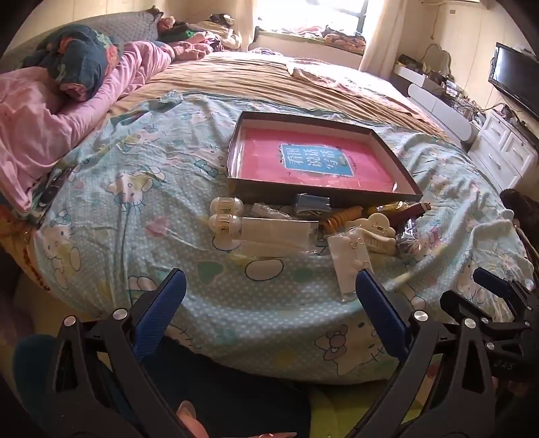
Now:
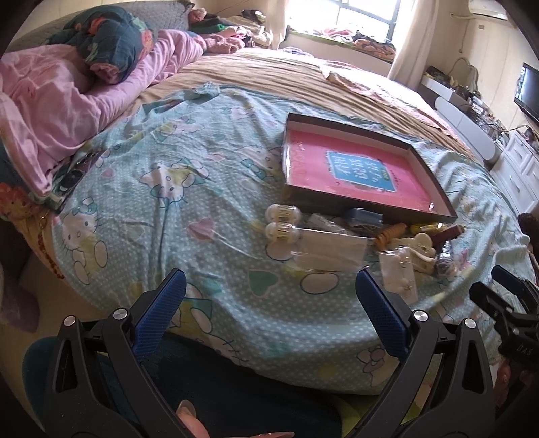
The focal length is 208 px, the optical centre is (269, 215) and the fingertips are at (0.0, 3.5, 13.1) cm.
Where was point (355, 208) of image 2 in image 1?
[298, 193]
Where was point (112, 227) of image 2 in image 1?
[83, 234]
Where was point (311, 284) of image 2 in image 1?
[256, 270]
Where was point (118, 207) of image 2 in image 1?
[88, 215]
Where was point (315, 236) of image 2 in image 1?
[255, 224]
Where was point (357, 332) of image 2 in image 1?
[306, 317]
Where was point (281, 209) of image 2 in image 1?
[223, 201]
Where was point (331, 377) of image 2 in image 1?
[289, 365]
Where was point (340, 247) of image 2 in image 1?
[282, 232]
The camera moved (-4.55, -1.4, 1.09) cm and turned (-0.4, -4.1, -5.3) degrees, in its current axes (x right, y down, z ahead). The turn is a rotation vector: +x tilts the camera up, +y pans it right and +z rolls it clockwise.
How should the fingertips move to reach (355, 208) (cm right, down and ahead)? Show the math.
Same point in image 1: (298, 193)
Lens distortion: too large to triangulate
Depth ≈ 23.9 cm
Right of the camera ≈ 10.6 cm
Down from the camera ≈ -0.9 cm
Offset = (right, down, depth) - fingertips = (10.6, -0.9, 23.9) - (0.0, 3.5, 13.1) = (10.6, -4.4, 10.8) cm
Would the fingertips close on that exact spot? no
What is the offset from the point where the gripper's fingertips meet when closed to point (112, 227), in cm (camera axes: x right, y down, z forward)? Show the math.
Same point in image 1: (83, 234)
Lens distortion: too large to triangulate
Depth ≈ 20.9 cm
Right of the camera ≈ -19.8 cm
Down from the camera ≈ 1.6 cm
Offset = (right, down, depth) - fingertips = (-19.8, 1.6, 20.9) - (0.0, 3.5, 13.1) = (-19.8, -1.9, 7.8) cm
Would the fingertips close on that exact spot? no
